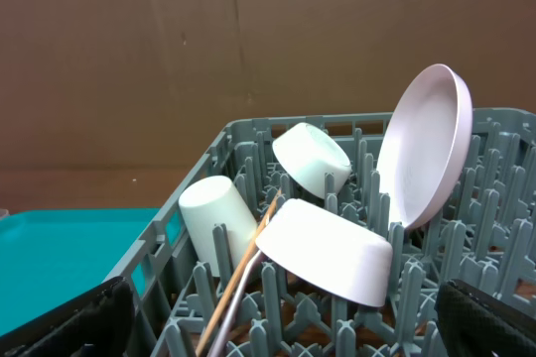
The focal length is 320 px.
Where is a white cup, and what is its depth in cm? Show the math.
Pixel: (211, 202)
Opposite edges: (190, 238), (246, 206)
Size in pixels = sqrt((246 - 190)**2 + (238 - 206)**2) = 64 px
Real size ~ 6.3 cm
Depth = focal length * real size / size in pixels = 320 * 6.3 / 64 = 31.5 cm
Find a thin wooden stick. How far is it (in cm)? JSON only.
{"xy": [206, 336], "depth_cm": 23.8}
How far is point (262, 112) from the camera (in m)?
0.60
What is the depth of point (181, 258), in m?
0.32
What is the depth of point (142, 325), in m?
0.25
